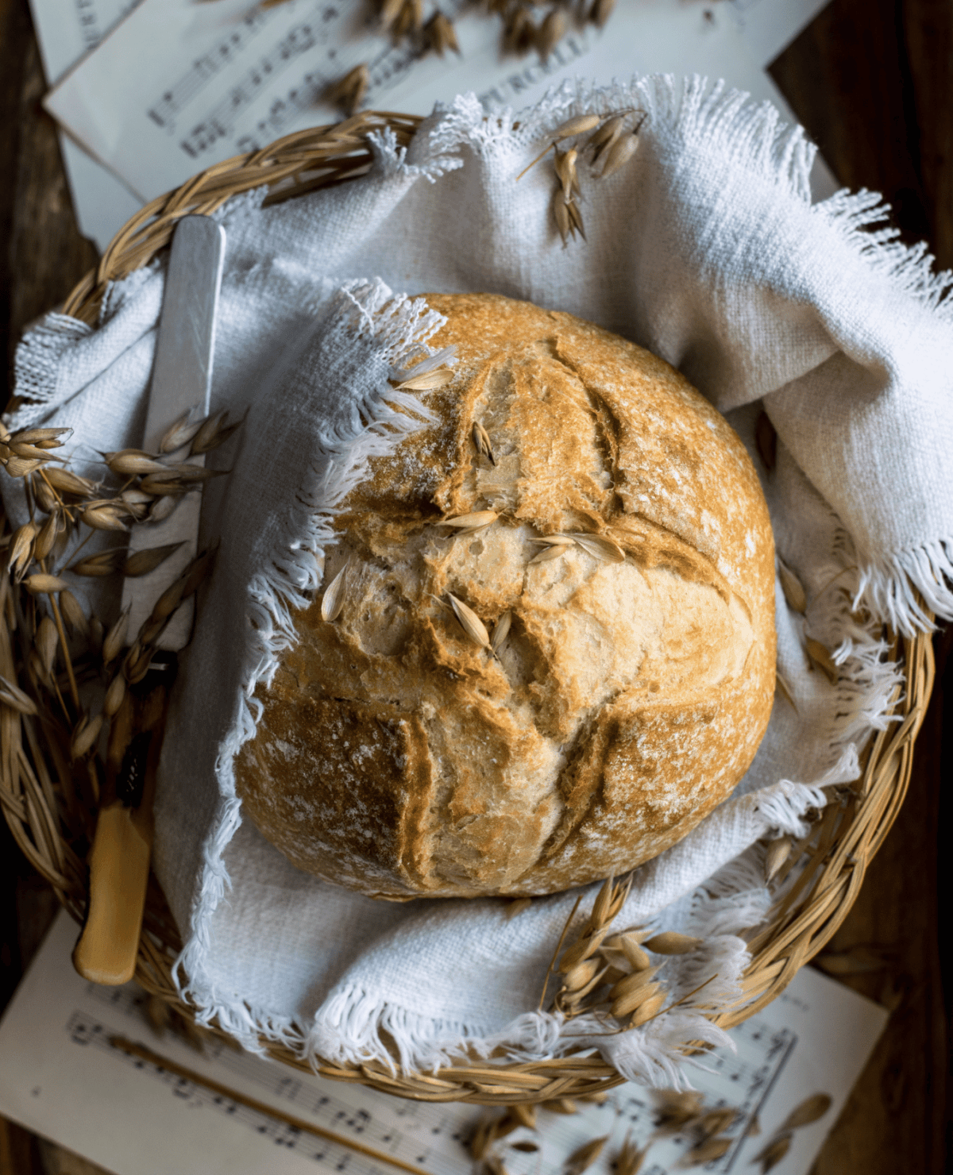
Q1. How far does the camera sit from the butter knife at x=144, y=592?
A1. 44.1cm

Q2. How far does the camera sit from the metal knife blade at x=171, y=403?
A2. 44.3cm

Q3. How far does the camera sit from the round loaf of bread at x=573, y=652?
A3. 39.0cm

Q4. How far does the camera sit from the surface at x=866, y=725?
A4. 45.0cm

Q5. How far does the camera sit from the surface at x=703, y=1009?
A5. 43.5cm

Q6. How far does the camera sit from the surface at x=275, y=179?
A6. 45.9cm

